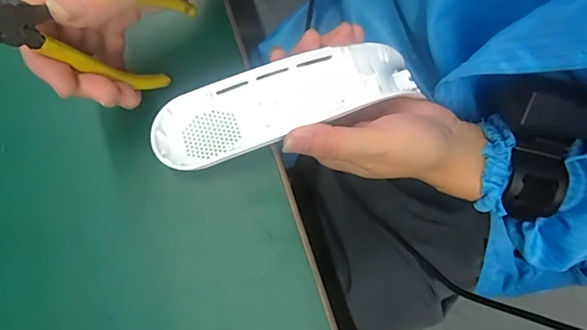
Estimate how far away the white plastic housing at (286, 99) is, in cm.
30.3
